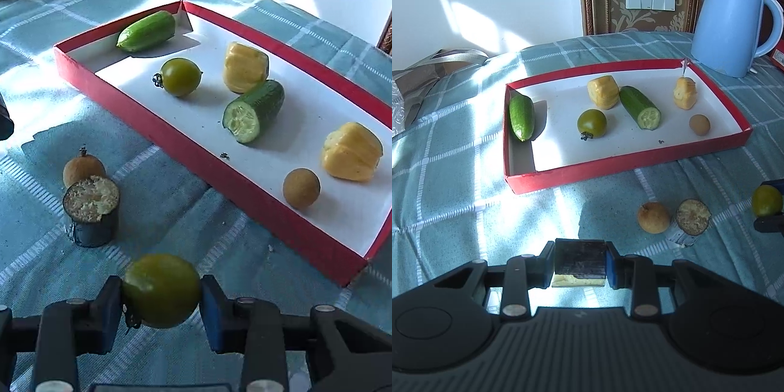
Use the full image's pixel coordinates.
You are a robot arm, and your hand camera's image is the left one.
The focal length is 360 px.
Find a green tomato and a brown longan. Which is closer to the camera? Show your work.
Green tomato: at (162, 290), depth ≈ 12.8 cm
Brown longan: at (83, 170), depth ≈ 23.2 cm
Compare the depths: 12.8 < 23.2
Closer to the camera: green tomato
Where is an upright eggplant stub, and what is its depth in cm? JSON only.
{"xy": [92, 210], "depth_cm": 20.6}
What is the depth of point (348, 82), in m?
0.308
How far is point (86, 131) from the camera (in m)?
0.284
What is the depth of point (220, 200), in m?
0.251
